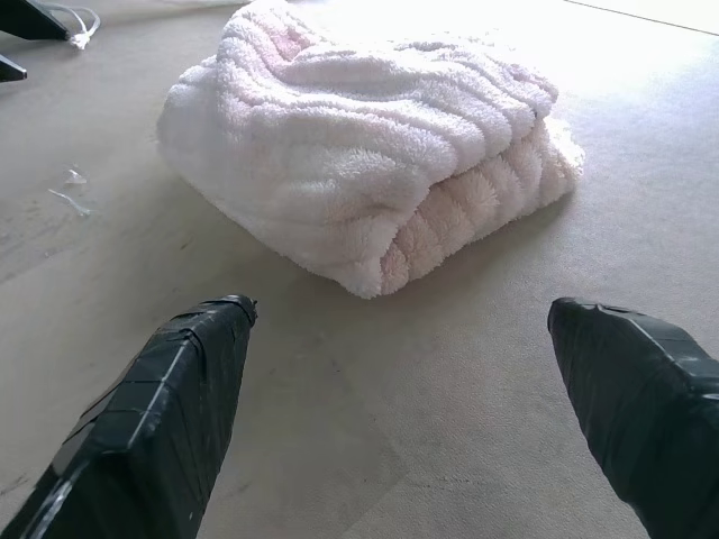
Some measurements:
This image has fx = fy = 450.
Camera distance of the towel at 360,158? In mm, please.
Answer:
126 mm
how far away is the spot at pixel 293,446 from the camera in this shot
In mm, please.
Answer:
111 mm
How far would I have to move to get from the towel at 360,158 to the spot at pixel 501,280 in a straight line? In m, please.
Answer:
0.058 m
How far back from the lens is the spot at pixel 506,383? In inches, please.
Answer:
4.6 in
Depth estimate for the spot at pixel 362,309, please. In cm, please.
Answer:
13.5 cm
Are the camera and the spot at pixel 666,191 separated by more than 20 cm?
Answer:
No
